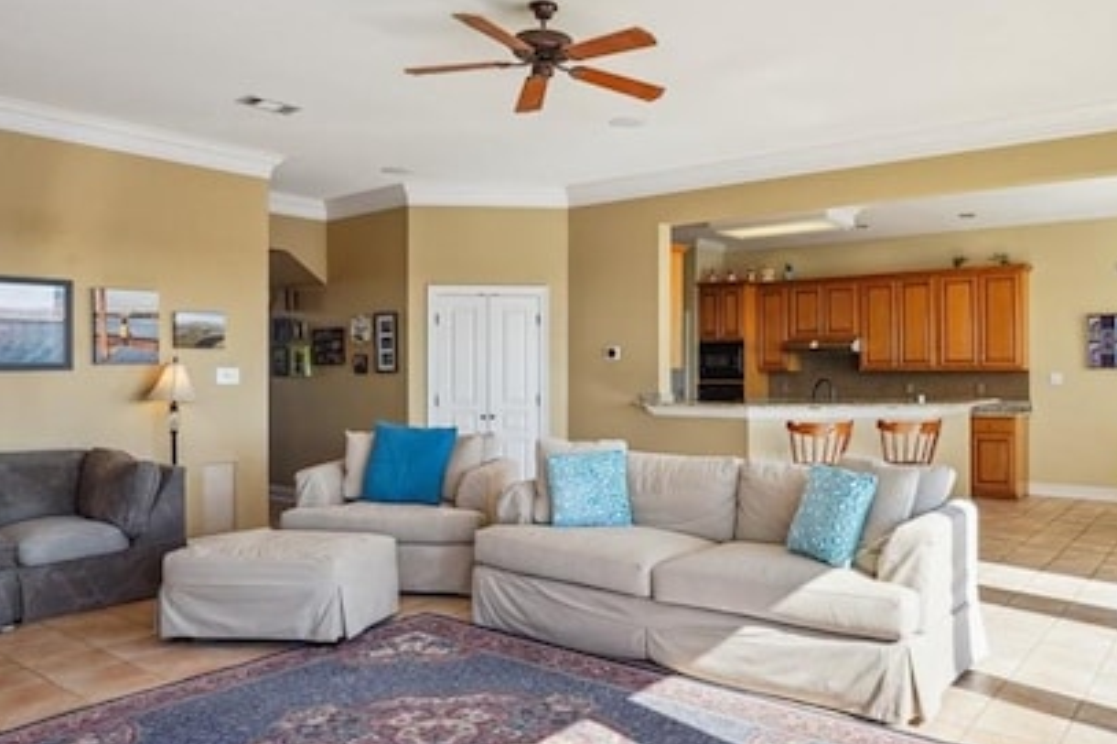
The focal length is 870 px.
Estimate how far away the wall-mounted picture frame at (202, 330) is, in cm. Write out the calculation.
Edges: (171, 330), (226, 330)
Actual size ~ 38.8 cm
Size in the image = 226 - 171 = 55 px
Distance = focal length * actual size / size in the image = 870 * 38.8 / 55 = 613.7 cm
